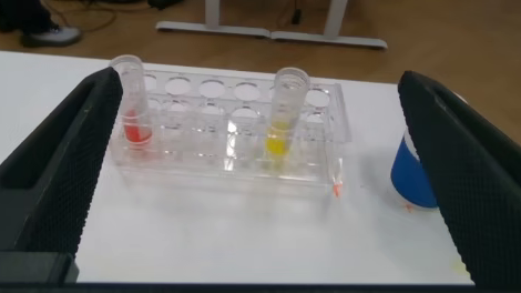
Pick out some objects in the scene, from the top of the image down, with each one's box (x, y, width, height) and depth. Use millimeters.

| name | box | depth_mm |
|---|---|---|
| test tube with red liquid | [110, 55, 42, 90] | 343 |
| test tube with yellow liquid | [266, 68, 43, 102] | 325 |
| clear plastic tube rack | [109, 70, 241, 125] | 394 |
| blue and white cup | [390, 129, 48, 80] | 348 |

